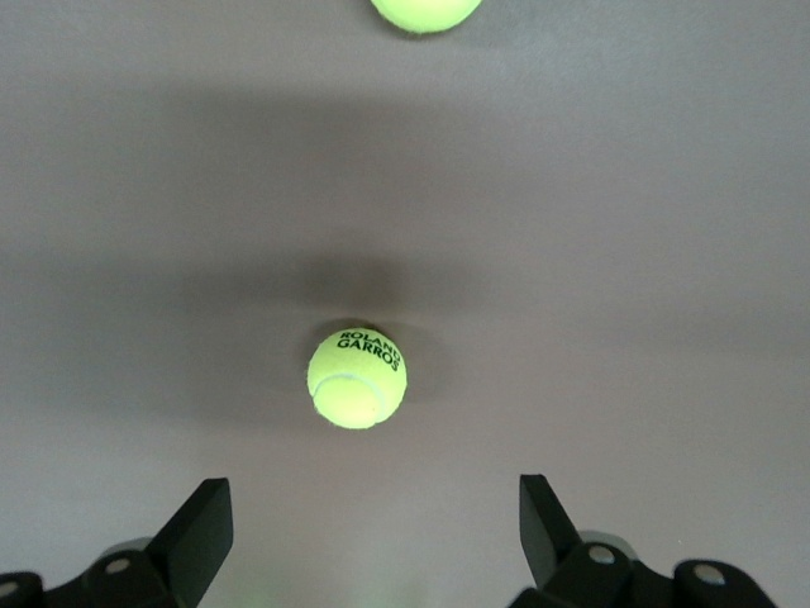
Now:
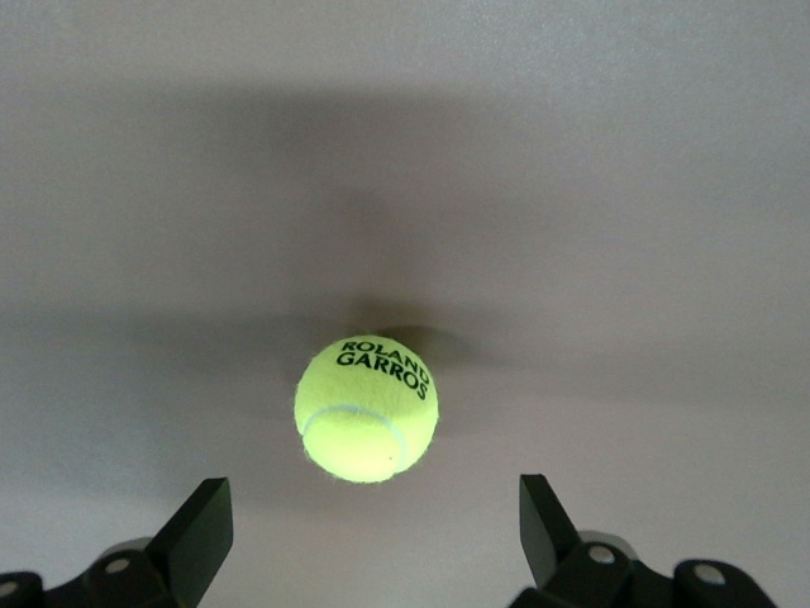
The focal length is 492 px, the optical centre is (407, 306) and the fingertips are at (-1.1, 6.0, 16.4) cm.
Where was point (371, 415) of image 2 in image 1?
[361, 381]
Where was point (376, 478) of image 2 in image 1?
[363, 425]
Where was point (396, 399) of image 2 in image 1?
[377, 370]
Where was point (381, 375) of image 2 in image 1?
[367, 354]
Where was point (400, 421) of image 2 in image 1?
[380, 385]
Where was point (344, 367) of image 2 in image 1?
[343, 349]
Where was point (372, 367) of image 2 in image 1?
[361, 349]
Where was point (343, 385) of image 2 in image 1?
[342, 361]
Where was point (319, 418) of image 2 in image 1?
[325, 383]
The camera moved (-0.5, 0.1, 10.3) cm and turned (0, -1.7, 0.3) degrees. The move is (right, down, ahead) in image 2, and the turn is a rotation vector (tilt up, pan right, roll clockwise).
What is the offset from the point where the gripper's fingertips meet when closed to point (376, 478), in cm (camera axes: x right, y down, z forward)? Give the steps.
In image 1: (363, 425)
Lens distortion: small
With the camera's turn undone = (363, 425) rotated by (0, 1.7, -0.3) degrees = (378, 425)
Shift in y = 425 - 478 = -53 px
Pixels from centre = 425 - 306 = 119 px
Depth = (focal length * move down - pixels from centre * move ahead) / shift = (492 * 0.1 - 119 * 10.3) / (-53) = (49.2 - 1225.7) / (-53) = -1176.5 / (-53) = 22.2 cm
Right of the camera = (x - centre x) * depth / focal length = (376 - 407) * 22.2 / 492 = -1.4 cm
Down from the camera = (y - centre y) * depth / focal length = (478 - 306) * 22.2 / 492 = 7.8 cm
From the fingertips = (right, down, depth) - fingertips = (-1.4, 7.8, 22.2) - (-1.1, 6.0, 16.4) = (-0.3, 1.8, 5.8) cm
Would closing now pinch that exact spot? no
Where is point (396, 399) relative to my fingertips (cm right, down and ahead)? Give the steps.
In image 1: (377, 370)
Lens distortion: small
With the camera's turn undone = (377, 370) rotated by (0, 1.7, -0.3) degrees = (392, 370)
Shift in y = 370 - 399 = -29 px
Pixels from centre = 370 - 306 = 64 px
Depth = (focal length * move down - pixels from centre * move ahead) / shift = (492 * 0.1 - 64 * 10.3) / (-29) = (49.2 - 659.2) / (-29) = -610 / (-29) = 21.0 cm
Right of the camera = (x - centre x) * depth / focal length = (396 - 407) * 21.0 / 492 = -0.5 cm
Down from the camera = (y - centre y) * depth / focal length = (399 - 306) * 21.0 / 492 = 4.0 cm
From the fingertips = (right, down, depth) - fingertips = (-0.5, 4.0, 21.0) - (-1.1, 6.0, 16.4) = (0.6, -2.0, 4.6) cm
Would closing now pinch that exact spot? no
